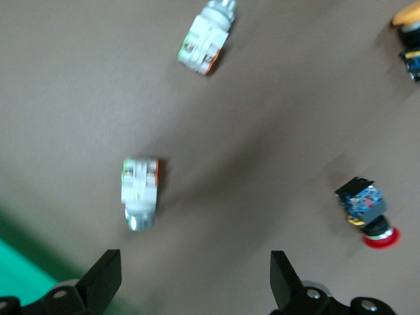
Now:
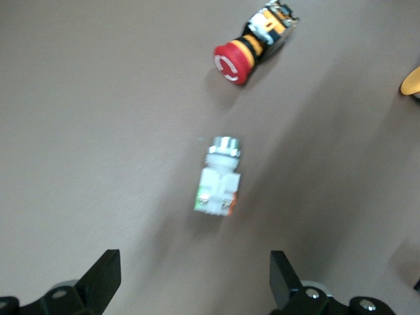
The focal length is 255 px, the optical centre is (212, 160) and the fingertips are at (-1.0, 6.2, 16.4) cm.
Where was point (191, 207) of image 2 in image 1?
[174, 56]
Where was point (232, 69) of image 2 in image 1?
out of view
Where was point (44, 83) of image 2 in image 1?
out of view
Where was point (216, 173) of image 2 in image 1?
[207, 23]
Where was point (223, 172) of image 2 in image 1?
[214, 26]
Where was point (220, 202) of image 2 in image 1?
[203, 53]
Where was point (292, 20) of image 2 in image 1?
out of view
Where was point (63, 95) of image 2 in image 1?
out of view
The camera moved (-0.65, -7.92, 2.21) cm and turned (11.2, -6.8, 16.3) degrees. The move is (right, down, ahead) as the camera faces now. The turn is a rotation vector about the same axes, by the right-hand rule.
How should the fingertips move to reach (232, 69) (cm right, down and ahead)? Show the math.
Match in image 1: out of view, so can't triangulate
Depth ≈ 22.3 cm
Right of the camera = (x − centre x) × depth / focal length = (232 − 212) × 22.3 / 255 = 1.7 cm
Down from the camera = (y − centre y) × depth / focal length = (69 − 160) × 22.3 / 255 = -8.0 cm
From the fingertips = (right, down, depth) − fingertips = (1.7, -8.0, 22.3) − (-1.0, 6.2, 16.4) = (2.7, -14.2, 5.9) cm
Between the fingers? no
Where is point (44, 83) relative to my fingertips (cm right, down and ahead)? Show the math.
Match in image 1: out of view, so can't triangulate
Depth ≈ 23.5 cm
Right of the camera ≈ -15.6 cm
Down from the camera ≈ -7.2 cm
From the fingertips = (right, down, depth) − fingertips = (-15.6, -7.2, 23.5) − (-1.0, 6.2, 16.4) = (-14.6, -13.4, 7.1) cm
Between the fingers? no
